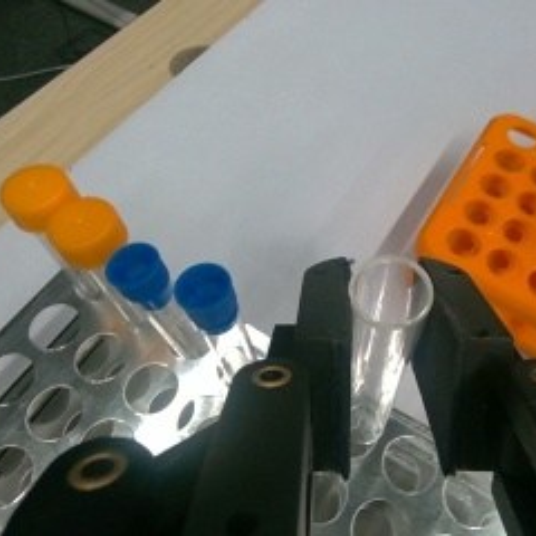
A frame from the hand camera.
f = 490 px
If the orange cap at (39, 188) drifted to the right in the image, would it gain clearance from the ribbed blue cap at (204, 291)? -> no
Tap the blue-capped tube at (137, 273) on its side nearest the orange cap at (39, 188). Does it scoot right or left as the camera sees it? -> right
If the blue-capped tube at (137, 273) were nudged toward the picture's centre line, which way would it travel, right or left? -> right
